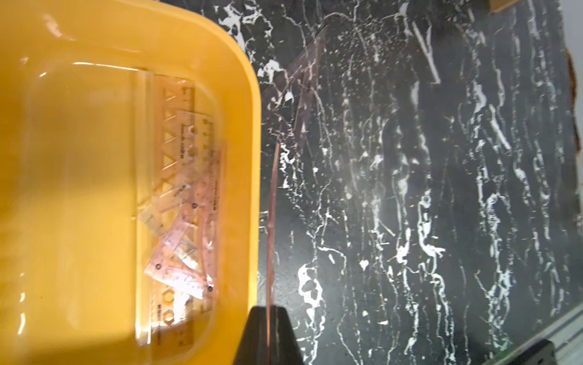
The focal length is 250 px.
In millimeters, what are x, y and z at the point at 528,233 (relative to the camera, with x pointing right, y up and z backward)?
(366, -74, -420)

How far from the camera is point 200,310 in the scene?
19.8cm

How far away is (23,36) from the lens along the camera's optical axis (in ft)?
0.45

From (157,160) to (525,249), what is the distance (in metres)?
0.53

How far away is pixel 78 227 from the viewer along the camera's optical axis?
162 millimetres

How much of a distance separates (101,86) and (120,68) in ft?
0.06

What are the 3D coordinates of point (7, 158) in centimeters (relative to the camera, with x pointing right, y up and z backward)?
(-18.2, 1.4, -14.1)

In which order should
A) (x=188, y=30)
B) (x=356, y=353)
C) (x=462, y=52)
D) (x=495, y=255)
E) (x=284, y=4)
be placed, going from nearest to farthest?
(x=188, y=30)
(x=284, y=4)
(x=356, y=353)
(x=462, y=52)
(x=495, y=255)

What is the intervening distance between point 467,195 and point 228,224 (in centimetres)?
33.2

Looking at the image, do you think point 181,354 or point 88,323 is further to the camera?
point 181,354

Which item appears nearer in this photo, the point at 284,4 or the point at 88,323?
the point at 88,323

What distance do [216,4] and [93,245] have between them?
0.687 ft

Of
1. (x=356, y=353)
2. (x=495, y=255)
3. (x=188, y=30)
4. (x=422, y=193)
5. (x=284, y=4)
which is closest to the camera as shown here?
(x=188, y=30)

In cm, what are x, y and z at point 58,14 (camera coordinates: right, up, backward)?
(-13.9, 9.4, -13.3)

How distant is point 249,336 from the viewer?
75 mm

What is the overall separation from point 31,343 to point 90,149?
0.419 feet

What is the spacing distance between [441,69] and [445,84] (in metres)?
0.02

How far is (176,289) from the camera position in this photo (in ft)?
0.62

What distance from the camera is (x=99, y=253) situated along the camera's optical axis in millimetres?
167

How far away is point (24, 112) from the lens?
148 mm

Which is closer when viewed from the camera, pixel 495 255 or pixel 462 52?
pixel 462 52

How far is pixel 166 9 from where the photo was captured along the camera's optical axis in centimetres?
13.4

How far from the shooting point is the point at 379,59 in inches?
11.53
